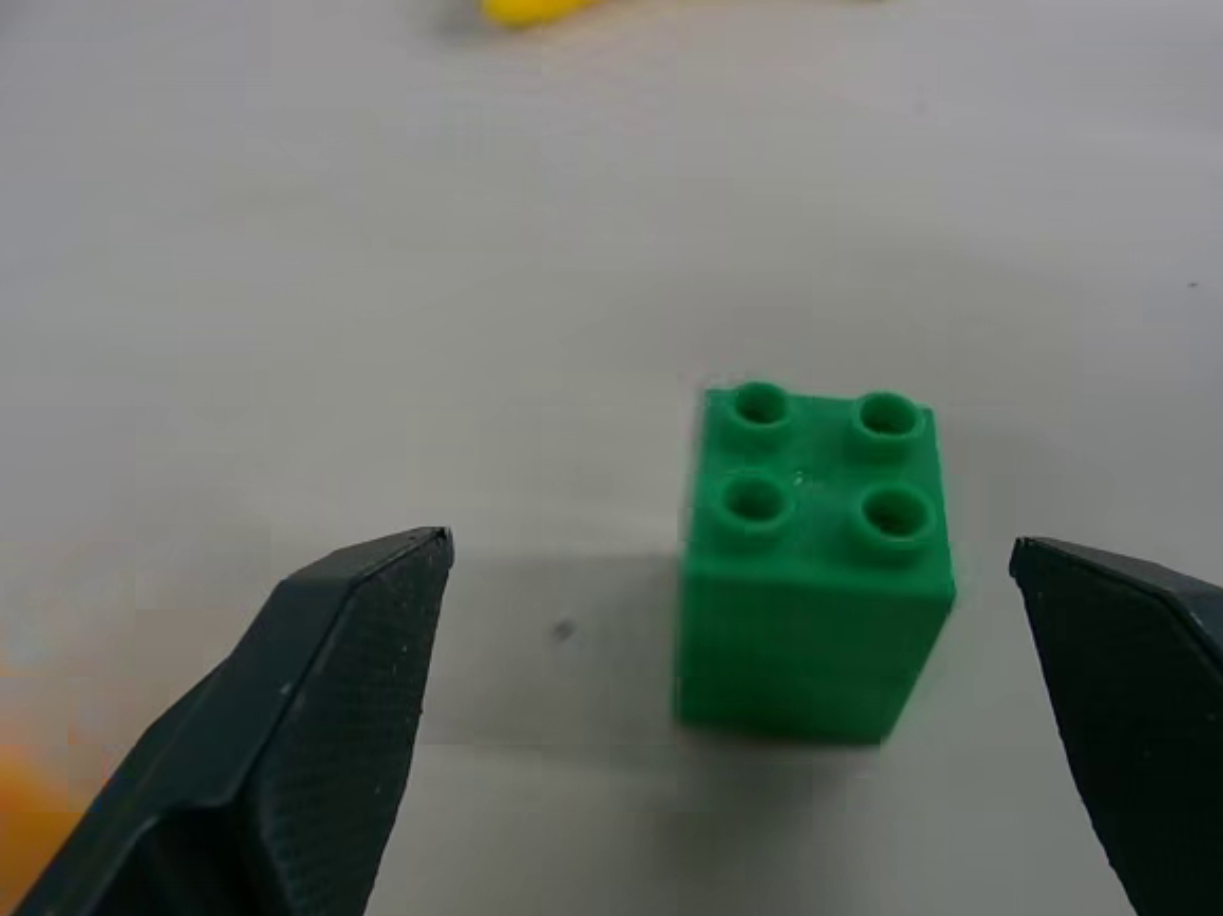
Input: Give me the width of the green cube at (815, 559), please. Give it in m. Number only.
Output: 0.031
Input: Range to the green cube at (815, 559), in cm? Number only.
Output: 9.9
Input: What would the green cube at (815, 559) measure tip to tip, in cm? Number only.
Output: 5.0
